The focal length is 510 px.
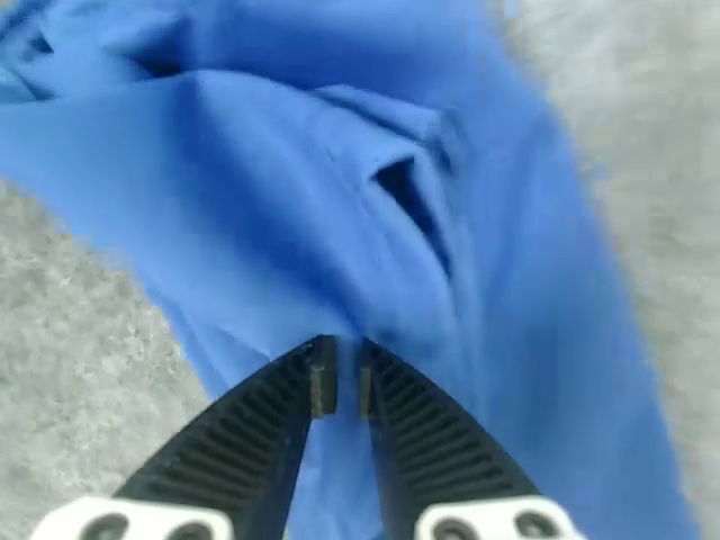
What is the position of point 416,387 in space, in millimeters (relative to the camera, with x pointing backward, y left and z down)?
(-111, -10, 26)

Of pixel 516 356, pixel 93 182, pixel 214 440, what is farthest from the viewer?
pixel 516 356

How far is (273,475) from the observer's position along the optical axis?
0.285 feet

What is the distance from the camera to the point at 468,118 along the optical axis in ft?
0.378

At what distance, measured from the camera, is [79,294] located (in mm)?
133

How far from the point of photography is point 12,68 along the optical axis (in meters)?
0.108

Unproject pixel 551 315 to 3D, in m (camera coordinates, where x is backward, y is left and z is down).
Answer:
(-0.131, -0.047, 0.012)

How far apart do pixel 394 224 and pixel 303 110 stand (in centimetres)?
3.3

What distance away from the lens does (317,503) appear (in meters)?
0.148

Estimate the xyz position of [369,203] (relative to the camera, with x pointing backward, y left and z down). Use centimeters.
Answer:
(-11.7, 0.0, -1.6)

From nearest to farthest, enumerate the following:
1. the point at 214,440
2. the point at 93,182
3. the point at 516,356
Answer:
the point at 214,440 → the point at 93,182 → the point at 516,356

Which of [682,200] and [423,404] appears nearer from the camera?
[423,404]

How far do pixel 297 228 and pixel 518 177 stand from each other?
5.4 centimetres

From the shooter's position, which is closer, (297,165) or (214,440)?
(214,440)

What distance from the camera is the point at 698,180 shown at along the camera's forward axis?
0.415ft

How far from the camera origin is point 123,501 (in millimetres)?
74

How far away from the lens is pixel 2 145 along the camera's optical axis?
109 millimetres

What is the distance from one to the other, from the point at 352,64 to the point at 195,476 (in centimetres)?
8.6

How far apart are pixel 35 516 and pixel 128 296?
9.1cm

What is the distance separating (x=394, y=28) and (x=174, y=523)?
0.319 ft

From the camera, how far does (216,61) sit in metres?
0.109

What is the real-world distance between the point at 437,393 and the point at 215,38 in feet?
0.290

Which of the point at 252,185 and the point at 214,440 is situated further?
the point at 252,185
